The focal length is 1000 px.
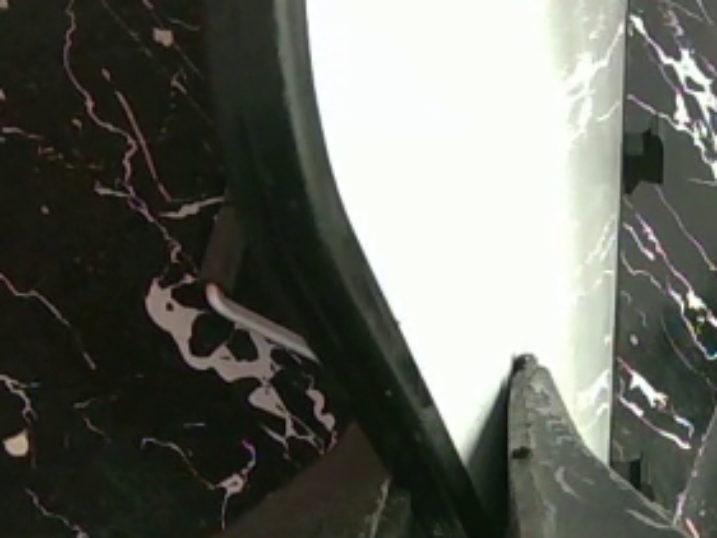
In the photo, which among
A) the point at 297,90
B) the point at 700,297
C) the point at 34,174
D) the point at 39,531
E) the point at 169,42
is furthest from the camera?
the point at 700,297

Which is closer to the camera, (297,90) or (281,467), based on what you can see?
(297,90)

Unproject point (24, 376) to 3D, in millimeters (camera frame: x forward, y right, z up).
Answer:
(258, -82, -27)

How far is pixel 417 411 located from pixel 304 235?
2.5 centimetres

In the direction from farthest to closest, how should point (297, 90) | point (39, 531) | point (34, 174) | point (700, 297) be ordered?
point (700, 297), point (34, 174), point (39, 531), point (297, 90)

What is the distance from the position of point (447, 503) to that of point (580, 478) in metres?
0.014

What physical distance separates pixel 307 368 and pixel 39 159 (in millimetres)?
97

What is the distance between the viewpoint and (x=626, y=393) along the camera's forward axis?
387mm

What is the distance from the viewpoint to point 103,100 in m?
0.300

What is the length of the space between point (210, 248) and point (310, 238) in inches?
8.84

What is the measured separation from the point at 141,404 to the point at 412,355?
0.625 ft

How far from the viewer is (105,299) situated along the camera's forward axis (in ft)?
0.912

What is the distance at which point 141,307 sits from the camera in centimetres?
28.3

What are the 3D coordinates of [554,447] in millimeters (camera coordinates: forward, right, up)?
(114, 23, -21)

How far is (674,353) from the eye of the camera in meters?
0.416

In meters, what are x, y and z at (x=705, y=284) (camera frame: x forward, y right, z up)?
(0.450, 0.162, -0.007)

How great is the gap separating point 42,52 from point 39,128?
25 millimetres

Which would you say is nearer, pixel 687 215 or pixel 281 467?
pixel 281 467

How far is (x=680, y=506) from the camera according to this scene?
383 millimetres

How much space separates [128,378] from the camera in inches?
10.77

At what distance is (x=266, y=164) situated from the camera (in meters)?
0.078

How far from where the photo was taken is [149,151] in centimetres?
30.3

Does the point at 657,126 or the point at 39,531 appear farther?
the point at 657,126
